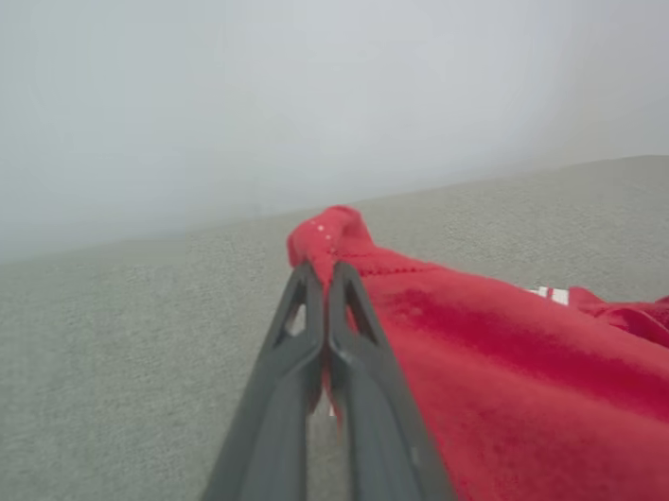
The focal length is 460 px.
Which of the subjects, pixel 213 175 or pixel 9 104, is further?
pixel 213 175

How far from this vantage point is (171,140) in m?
0.45

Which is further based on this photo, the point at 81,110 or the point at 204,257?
the point at 81,110

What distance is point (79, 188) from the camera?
43.1cm

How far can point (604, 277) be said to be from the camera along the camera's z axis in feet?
1.08

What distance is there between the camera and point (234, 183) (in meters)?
0.50

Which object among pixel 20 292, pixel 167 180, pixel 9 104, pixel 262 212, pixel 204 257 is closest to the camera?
pixel 20 292

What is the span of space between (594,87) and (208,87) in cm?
53.9

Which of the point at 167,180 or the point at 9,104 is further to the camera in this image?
the point at 167,180

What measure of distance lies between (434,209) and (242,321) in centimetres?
21.6

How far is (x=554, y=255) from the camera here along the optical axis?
0.35m

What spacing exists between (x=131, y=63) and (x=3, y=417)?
1.055 ft

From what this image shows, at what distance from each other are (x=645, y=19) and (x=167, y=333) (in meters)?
0.73

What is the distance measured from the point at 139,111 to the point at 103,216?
11.7 cm

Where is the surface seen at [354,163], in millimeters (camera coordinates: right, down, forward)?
(23, -105, 554)

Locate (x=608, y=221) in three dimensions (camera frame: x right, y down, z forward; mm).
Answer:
(239, -25, 409)

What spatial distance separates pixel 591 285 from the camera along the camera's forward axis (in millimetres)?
319

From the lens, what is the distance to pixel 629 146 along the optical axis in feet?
2.48

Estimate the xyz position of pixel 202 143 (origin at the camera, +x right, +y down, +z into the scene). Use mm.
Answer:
(-136, -110, 462)

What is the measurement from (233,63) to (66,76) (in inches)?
5.82

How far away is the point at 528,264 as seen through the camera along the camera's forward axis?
333 mm

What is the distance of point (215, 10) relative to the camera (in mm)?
403

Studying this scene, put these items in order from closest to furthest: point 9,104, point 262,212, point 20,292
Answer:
point 20,292 → point 9,104 → point 262,212
